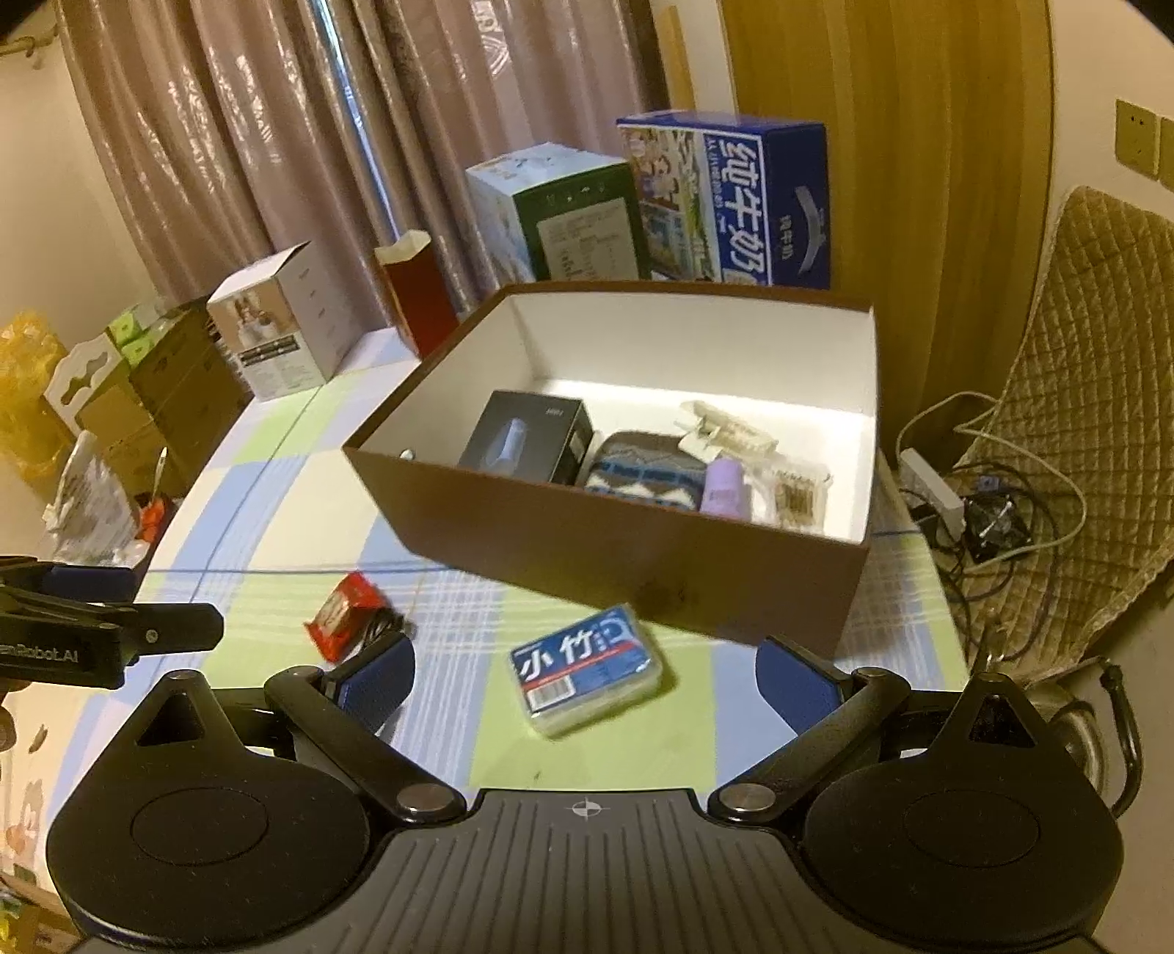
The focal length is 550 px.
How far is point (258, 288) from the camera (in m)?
0.575
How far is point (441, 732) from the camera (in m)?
0.327
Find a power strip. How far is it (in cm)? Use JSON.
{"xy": [932, 485], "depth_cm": 65.4}
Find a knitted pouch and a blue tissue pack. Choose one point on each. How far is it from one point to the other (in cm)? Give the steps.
Knitted pouch: at (646, 470), depth: about 41.5 cm
Blue tissue pack: at (591, 668), depth: about 30.8 cm
Difference in the image plane: about 12.8 cm
Depth difference = 41.5 - 30.8 = 10.7 cm
Straight-line distance = sqrt(difference in the image plane^2 + depth difference^2) = sqrt(12.8^2 + 10.7^2) = 16.7 cm
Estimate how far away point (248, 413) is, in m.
0.701
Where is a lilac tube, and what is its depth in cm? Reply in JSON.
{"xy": [725, 486], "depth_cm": 38.3}
